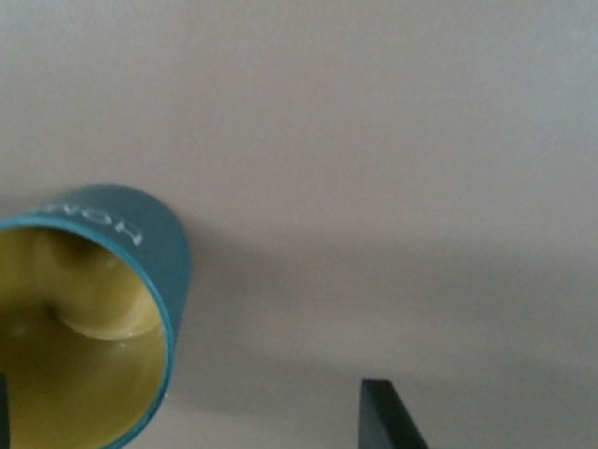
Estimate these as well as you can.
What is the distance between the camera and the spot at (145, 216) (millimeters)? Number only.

239

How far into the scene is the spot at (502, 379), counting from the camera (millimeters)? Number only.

302

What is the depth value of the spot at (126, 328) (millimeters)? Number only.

279

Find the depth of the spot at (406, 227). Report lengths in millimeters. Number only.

282

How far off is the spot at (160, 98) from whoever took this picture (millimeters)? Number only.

260

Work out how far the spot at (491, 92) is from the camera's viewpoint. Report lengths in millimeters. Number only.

273

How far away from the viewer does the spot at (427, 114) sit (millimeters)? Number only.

272

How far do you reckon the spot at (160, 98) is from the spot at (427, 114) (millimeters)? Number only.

119

